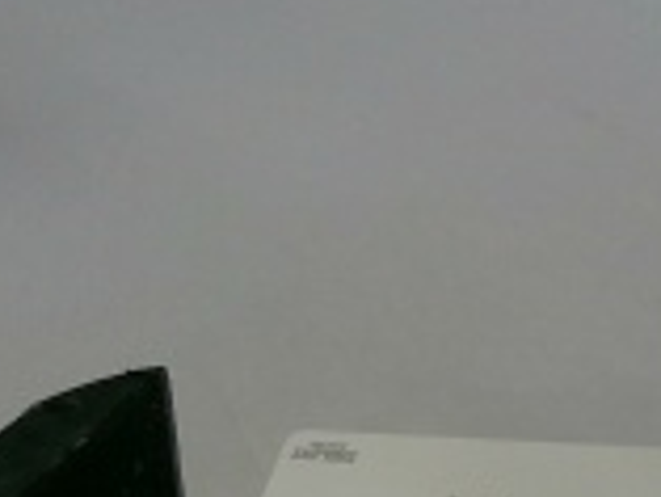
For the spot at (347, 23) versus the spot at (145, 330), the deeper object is the spot at (347, 23).
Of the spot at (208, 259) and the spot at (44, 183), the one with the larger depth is the spot at (44, 183).
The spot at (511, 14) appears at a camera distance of 38.7 centimeters.
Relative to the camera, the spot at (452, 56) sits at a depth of 37.3 centimeters.
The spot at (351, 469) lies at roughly 19.7 centimeters from the camera.
